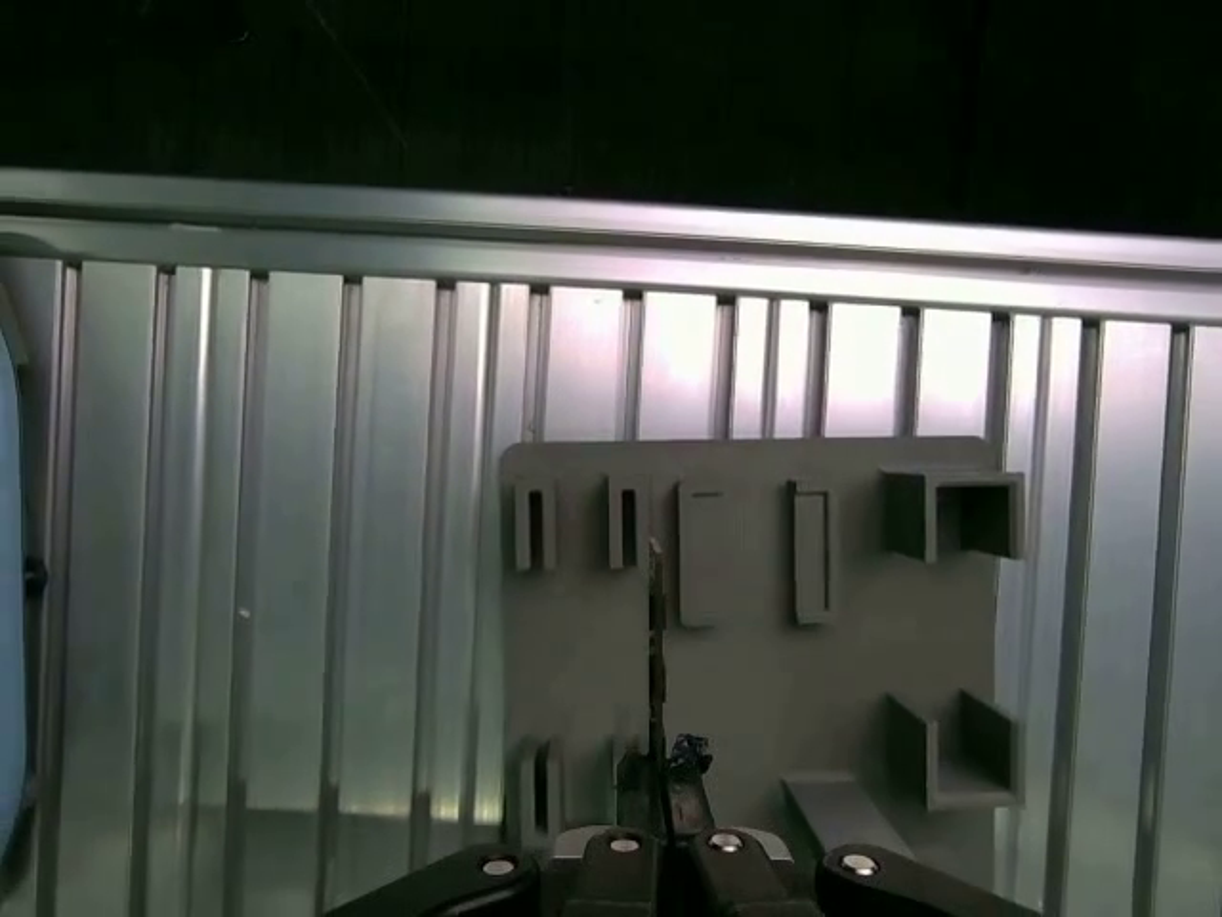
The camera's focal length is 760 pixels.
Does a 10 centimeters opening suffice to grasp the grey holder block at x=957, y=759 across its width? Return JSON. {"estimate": true}
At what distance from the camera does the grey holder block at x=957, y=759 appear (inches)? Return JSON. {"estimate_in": 12.2}
